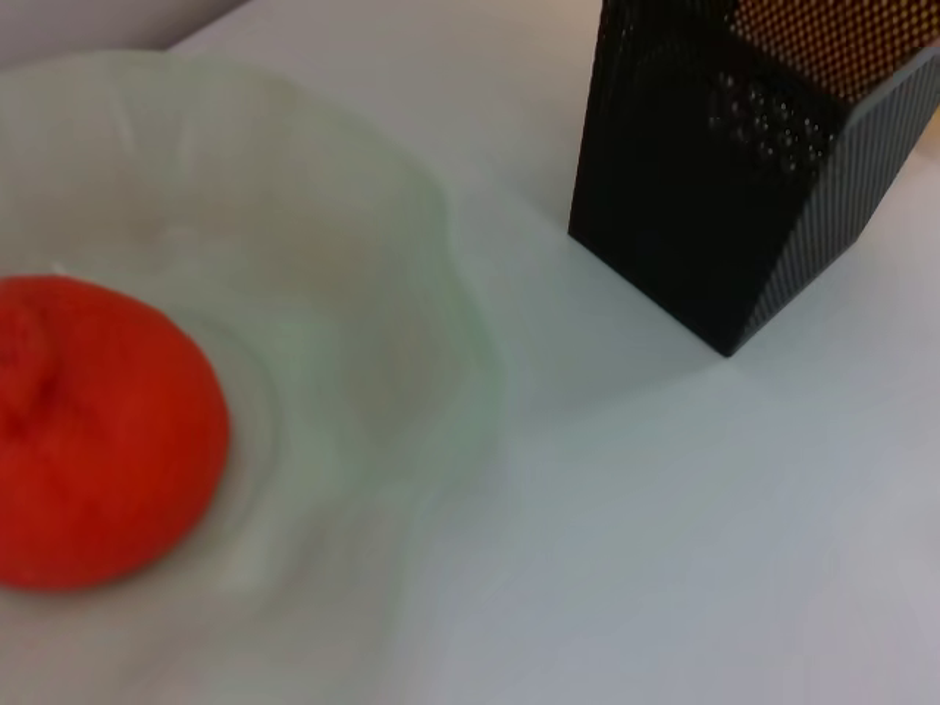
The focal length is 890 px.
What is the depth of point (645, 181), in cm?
26.1
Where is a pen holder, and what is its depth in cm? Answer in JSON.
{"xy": [752, 125], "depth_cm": 21.7}
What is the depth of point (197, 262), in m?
0.302
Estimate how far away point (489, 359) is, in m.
0.255
